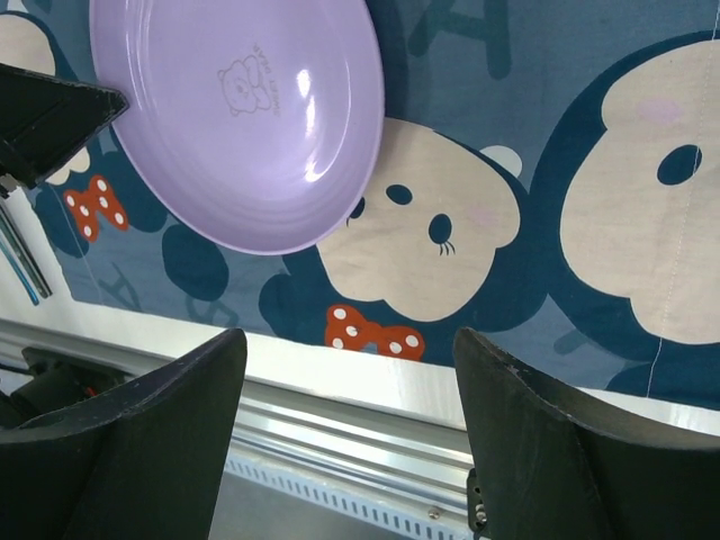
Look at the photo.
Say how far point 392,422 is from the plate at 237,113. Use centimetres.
25.8 centimetres
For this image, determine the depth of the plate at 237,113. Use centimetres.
27.7 centimetres
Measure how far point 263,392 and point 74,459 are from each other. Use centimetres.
36.9 centimetres
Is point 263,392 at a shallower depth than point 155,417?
no
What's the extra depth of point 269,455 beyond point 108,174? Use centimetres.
9.2 centimetres
